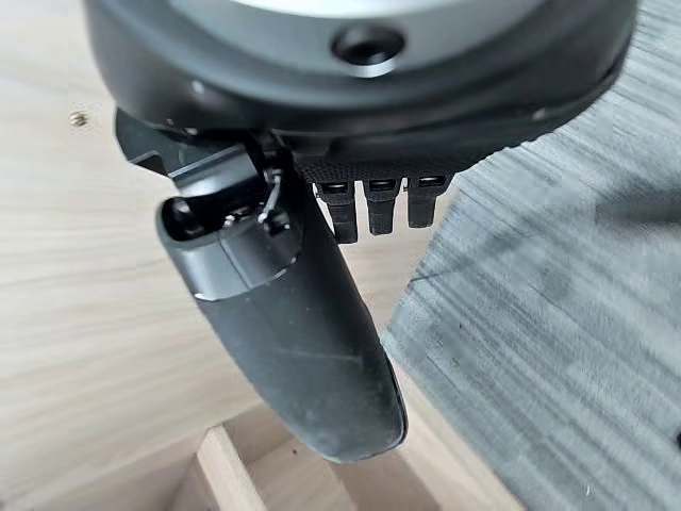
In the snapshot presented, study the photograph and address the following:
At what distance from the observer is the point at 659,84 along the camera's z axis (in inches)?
18.74

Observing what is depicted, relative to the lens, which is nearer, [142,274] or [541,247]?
[142,274]

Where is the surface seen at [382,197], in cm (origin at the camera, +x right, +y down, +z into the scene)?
(1.8, -2.8, 13.1)

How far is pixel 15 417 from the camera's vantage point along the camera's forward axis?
0.277 m

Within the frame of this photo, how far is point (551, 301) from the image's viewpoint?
585mm

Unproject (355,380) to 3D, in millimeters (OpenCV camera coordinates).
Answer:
(4, 26, 74)

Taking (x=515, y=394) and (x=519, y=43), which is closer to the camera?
(x=519, y=43)

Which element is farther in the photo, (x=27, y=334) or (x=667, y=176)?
(x=667, y=176)

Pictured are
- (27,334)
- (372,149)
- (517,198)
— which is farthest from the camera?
(517,198)

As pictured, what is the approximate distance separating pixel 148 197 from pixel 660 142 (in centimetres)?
68.7

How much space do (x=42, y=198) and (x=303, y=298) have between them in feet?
0.784

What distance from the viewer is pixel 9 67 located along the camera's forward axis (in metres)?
0.164

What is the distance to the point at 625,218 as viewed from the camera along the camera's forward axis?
0.514 metres

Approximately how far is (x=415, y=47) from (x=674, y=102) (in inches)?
26.75

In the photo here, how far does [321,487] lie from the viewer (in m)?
0.645

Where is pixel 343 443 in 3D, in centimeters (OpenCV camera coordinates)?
(0.1, 4.4, 8.0)

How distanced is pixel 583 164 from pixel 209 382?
679mm

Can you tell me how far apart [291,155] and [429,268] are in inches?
27.40

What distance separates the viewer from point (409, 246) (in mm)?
637

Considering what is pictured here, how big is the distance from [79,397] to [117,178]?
226 mm

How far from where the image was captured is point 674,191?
473 mm

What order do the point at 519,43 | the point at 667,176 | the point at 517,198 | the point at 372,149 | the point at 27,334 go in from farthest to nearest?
the point at 517,198 → the point at 667,176 → the point at 27,334 → the point at 372,149 → the point at 519,43

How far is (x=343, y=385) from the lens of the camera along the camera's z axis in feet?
0.238
